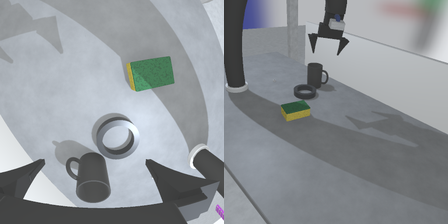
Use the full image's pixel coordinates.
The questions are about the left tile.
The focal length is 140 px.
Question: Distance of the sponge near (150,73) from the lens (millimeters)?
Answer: 284 millimeters

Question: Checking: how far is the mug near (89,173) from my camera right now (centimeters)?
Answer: 27.2 centimeters

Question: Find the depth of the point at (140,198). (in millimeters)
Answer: 430 millimeters

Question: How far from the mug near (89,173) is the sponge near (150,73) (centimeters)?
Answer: 24.2 centimeters

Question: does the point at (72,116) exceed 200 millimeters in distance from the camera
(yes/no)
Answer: Yes

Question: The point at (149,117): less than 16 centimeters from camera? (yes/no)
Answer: No

